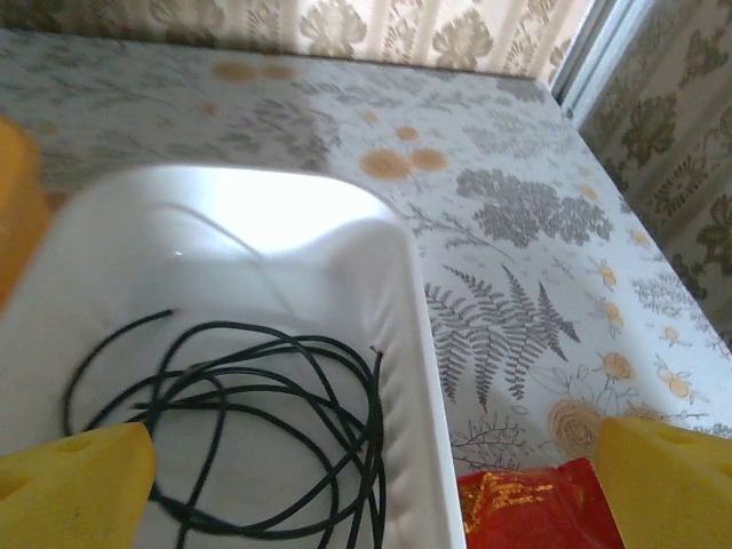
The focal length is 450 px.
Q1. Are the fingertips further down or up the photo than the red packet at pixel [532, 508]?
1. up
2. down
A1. 1

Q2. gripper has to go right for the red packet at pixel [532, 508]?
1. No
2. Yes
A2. 2

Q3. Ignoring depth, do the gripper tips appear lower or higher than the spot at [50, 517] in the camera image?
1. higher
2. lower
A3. 1

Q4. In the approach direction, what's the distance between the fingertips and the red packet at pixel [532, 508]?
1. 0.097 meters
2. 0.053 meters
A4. 2

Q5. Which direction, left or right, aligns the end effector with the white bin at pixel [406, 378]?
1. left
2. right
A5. 2

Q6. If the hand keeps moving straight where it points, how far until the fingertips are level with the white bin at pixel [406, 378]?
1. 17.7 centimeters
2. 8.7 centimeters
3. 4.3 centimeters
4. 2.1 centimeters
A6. 2

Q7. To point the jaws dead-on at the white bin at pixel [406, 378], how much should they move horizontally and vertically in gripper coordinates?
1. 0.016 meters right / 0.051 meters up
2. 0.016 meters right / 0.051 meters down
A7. 2

